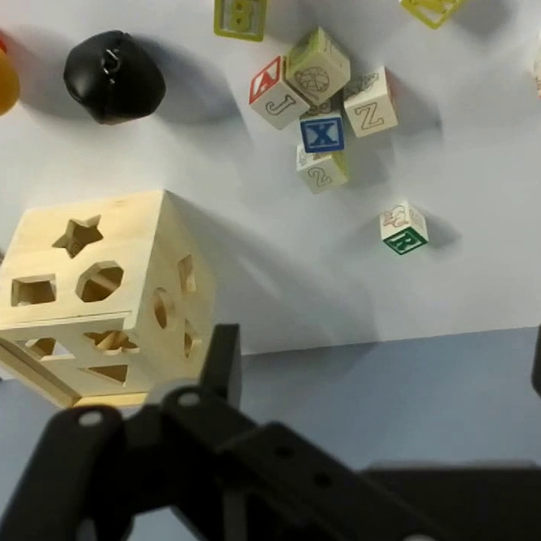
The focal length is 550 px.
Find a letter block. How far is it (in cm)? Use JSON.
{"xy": [278, 104], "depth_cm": 36.9}
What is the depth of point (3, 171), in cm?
47.2
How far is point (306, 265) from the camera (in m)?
0.56
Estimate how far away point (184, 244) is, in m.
0.51
